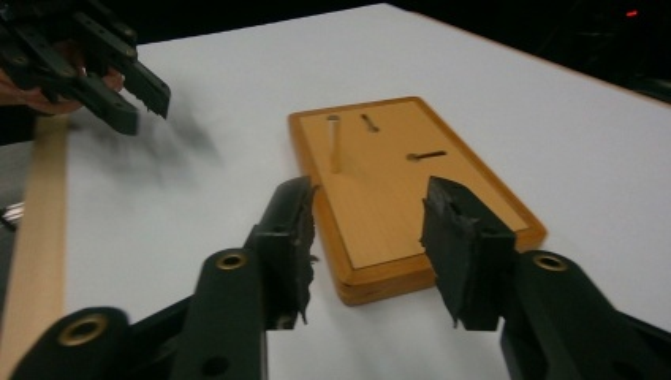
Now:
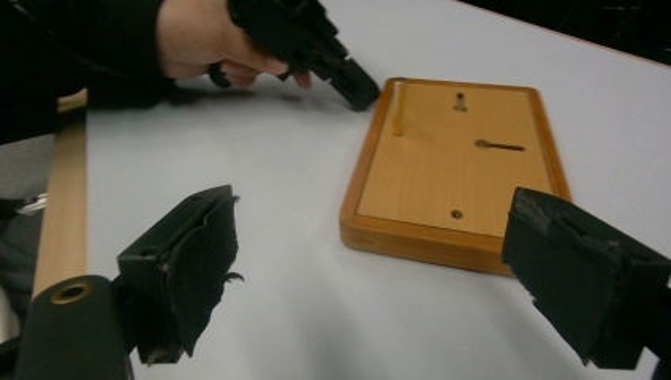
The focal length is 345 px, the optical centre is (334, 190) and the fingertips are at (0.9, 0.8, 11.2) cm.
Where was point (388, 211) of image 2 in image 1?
[381, 253]
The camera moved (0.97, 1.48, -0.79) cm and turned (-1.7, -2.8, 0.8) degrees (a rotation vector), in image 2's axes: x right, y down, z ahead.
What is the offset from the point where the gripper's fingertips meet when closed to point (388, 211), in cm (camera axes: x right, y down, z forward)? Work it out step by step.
Match in image 1: (381, 253)
Lens distortion: small
Corrected for the turn = (381, 253) rotated by (1.7, 2.8, -0.8) degrees = (399, 242)
Parallax in y = 242 - 211 = 31 px
Pixels from centre = 242 - 190 = 52 px
Depth = (focal length * move down - pixels from centre * move ahead) / parallax = (345 * 1.48 - 52 * (-0.79)) / 31 = (510.6 - (-41.08)) / 31 = 551.68 / 31 = 17.8 cm
Right of the camera = (x - centre x) * depth / focal length = (388 - 334) * 17.8 / 345 = 2.8 cm
Down from the camera = (y - centre y) * depth / focal length = (211 - 190) * 17.8 / 345 = 1.1 cm
Offset = (right, down, depth) - fingertips = (2.8, 1.1, 17.8) - (0.9, 0.8, 11.2) = (1.9, 0.3, 6.6) cm
Between the fingers? no
